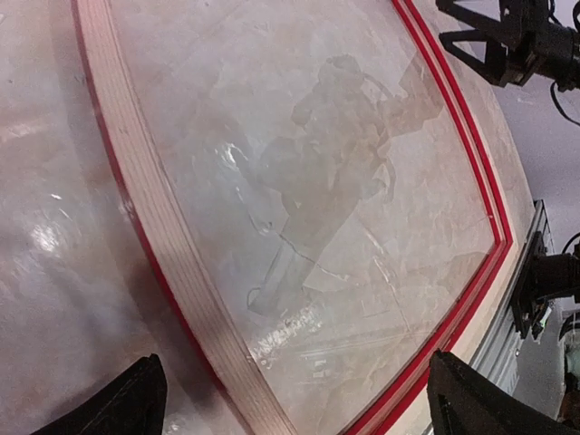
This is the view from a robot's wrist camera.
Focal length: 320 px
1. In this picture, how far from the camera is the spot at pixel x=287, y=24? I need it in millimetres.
190 millimetres
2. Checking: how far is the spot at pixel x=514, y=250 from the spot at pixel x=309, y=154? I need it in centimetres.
30.8 centimetres
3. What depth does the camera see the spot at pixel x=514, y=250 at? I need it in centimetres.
32.3 centimetres
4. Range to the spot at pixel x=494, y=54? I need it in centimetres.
24.9 centimetres
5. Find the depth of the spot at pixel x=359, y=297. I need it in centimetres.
17.9 centimetres
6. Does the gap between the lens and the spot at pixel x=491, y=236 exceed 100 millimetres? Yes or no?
yes
